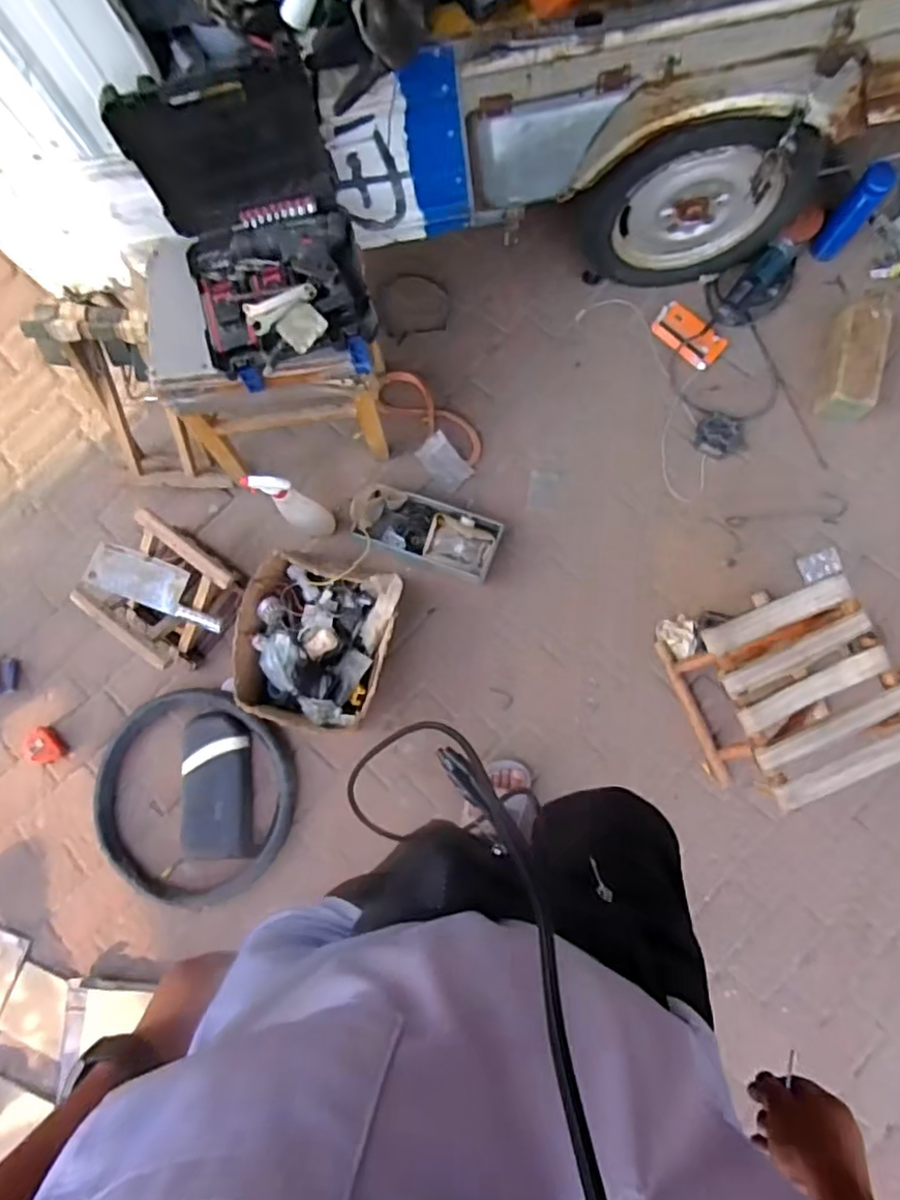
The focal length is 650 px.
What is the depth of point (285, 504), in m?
1.273
